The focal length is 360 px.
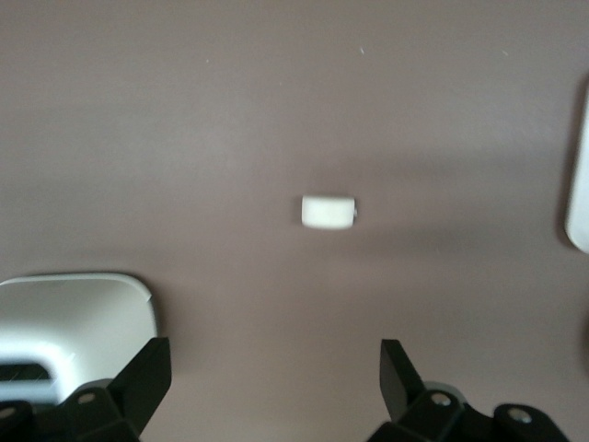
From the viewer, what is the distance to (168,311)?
48.4cm

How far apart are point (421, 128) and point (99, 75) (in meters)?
0.395

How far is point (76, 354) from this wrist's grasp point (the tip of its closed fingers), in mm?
262

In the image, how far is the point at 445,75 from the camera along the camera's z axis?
41.6 centimetres

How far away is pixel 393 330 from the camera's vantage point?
18.83 inches

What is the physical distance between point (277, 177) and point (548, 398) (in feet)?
1.572

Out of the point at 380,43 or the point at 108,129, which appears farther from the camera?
the point at 108,129

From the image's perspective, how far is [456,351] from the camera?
0.481 m

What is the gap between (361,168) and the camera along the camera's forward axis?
440mm

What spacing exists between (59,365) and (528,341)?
1.804ft

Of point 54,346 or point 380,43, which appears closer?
point 54,346

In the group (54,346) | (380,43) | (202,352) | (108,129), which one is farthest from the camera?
(202,352)

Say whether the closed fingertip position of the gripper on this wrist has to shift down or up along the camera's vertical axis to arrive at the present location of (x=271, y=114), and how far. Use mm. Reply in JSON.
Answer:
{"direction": "up", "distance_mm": 196}

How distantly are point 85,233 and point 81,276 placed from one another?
57mm

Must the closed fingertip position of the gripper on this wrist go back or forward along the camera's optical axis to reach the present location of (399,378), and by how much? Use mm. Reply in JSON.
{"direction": "back", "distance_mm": 46}

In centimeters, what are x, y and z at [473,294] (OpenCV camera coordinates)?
(23.1, 9.1, 46.5)

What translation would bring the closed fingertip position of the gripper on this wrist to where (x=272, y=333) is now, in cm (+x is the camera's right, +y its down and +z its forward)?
(-2.3, 8.6, 32.1)

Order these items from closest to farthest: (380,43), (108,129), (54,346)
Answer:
(54,346), (380,43), (108,129)

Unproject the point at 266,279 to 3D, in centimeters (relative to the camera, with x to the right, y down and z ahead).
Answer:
(-4.1, 7.2, 47.1)

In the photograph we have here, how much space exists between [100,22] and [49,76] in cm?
9.3

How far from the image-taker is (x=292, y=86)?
1.394ft

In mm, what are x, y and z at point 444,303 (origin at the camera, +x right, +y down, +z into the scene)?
(195, 104, 469)

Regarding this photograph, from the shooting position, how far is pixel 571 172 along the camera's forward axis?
1.416 feet

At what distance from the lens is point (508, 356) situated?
0.480m

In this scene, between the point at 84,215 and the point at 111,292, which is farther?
the point at 84,215

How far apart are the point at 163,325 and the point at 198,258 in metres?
0.110

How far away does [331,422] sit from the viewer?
50.7cm
